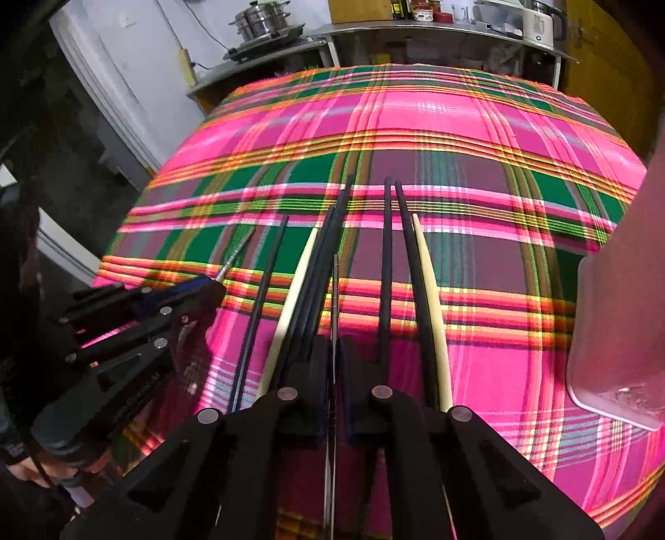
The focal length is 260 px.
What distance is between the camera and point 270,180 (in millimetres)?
202

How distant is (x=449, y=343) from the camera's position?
0.369 feet

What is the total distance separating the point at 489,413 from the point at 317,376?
0.085 metres

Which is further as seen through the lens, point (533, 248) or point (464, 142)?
point (464, 142)

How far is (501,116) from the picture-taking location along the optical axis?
0.184 m

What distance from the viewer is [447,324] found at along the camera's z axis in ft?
0.384

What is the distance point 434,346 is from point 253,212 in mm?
159

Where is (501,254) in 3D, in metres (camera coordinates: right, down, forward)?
(0.100, -0.014, 0.125)

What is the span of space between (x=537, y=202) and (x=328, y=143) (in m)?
0.180

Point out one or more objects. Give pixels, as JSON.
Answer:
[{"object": "translucent plastic holder", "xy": [614, 324]}]

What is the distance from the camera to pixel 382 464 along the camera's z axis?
94 mm

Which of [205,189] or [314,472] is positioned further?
[205,189]

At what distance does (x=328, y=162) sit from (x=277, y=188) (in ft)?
0.154

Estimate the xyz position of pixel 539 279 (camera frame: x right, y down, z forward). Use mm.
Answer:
(121, 1, 112)

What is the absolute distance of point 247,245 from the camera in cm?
17.6

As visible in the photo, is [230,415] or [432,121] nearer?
[230,415]

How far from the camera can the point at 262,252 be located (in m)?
0.170

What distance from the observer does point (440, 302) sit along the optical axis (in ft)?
0.404
